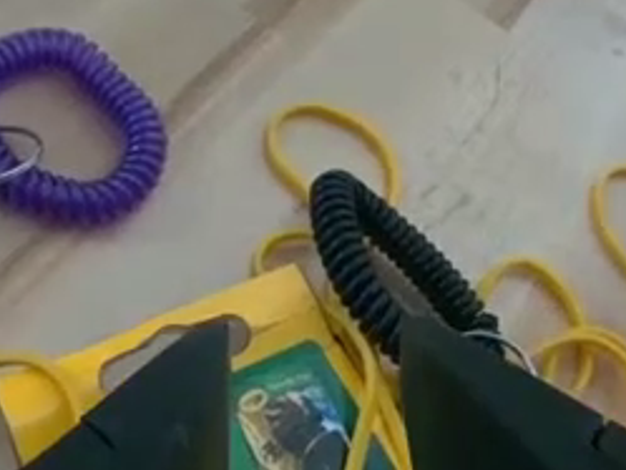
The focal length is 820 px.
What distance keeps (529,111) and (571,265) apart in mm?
54

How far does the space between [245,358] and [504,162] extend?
109mm

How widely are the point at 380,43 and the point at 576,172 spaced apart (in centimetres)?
6.9

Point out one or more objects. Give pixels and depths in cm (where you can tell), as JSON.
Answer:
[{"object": "crayon box", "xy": [280, 438], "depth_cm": 15.8}, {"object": "purple ring", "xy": [46, 131]}]

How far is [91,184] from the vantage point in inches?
6.98

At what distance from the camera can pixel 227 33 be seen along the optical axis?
226 millimetres

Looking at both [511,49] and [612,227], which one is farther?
[511,49]

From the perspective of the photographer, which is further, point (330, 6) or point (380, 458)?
point (330, 6)

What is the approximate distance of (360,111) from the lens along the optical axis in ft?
0.746

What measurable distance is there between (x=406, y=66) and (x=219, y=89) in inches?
2.40

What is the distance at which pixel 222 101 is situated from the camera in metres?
0.212

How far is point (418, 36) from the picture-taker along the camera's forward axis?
254 millimetres

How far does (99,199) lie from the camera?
0.578 ft

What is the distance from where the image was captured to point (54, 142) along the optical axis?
0.187m

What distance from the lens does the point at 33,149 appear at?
0.184 m

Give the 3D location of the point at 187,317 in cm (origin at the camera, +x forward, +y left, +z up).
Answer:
(16.2, 2.5, -1.6)

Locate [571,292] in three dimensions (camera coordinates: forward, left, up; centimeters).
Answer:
(21.8, -6.7, -1.5)
